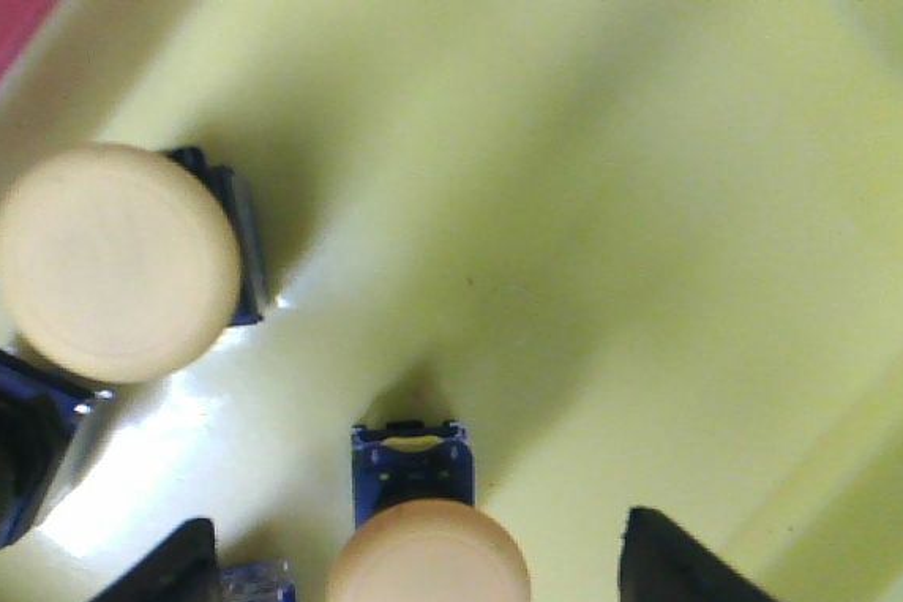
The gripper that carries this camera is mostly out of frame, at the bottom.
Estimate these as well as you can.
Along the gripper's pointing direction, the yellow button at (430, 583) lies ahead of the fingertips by 2.2cm.
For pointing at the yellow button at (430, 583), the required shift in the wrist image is down.
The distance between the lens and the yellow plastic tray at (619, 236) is 20.7cm.
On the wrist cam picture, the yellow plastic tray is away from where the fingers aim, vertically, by 2.9cm up.
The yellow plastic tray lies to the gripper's right.
